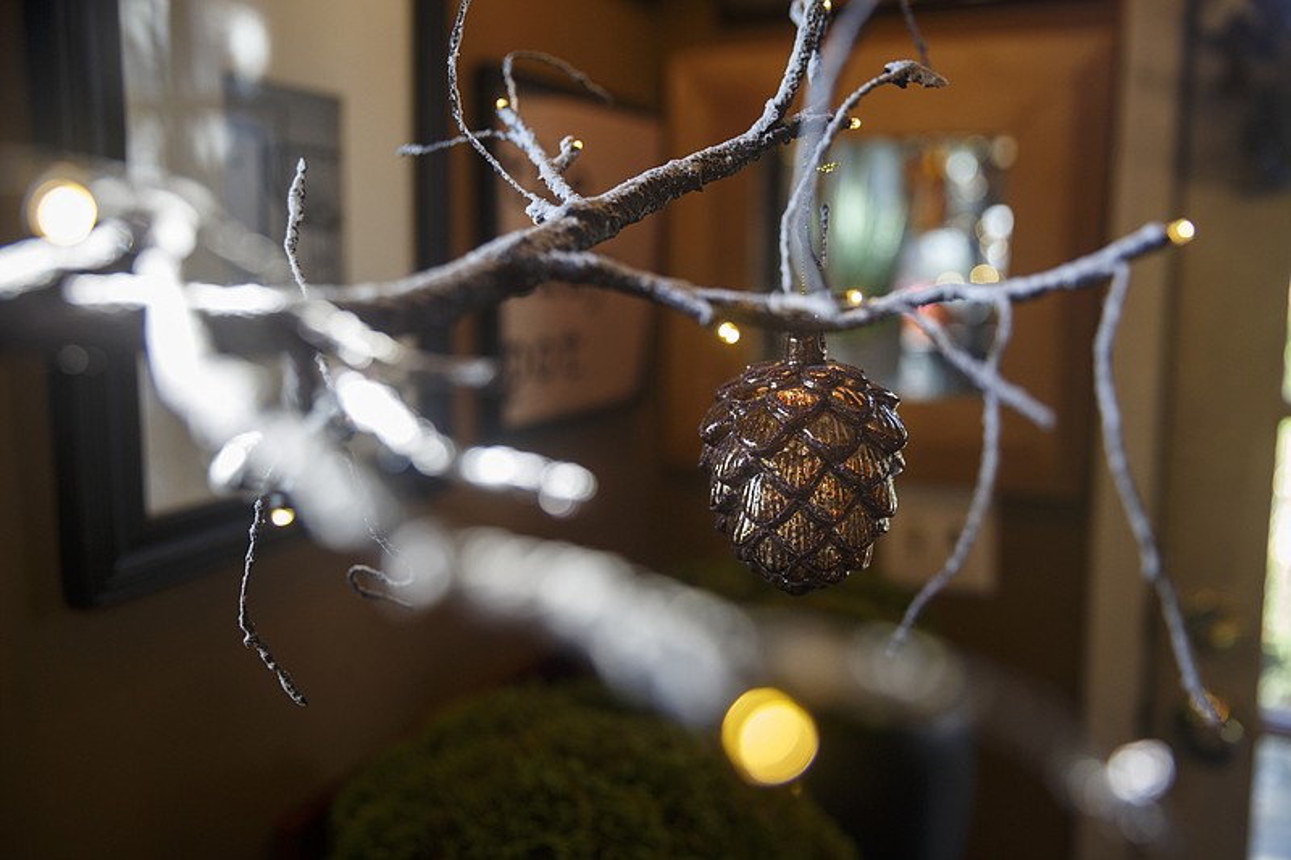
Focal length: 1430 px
1. Now find how far the glass pine cone ornament at column 802, row 465 is from the thin twig at column 1136, row 499. (in centimeters)
Approx. 12.9 centimeters
2. Which lies at a shorter distance from the camera: the glass pine cone ornament at column 802, row 465 or pixel column 92, row 26?
The glass pine cone ornament at column 802, row 465
3. distance camera the thin twig at column 1136, row 499
(in centimeters)
Approx. 50.9 centimeters
4. Distance of pixel column 71, row 312 from the lens? (in centimeters)
Approx. 44.4 centimeters
5. Estimate, in the real 3D scene, the distance from pixel column 71, row 312 to pixel column 92, row 26. (in centimeters)
Approx. 33.1 centimeters
6. what depth is pixel column 71, row 530 at
(in centimeters)
Approx. 73.3 centimeters
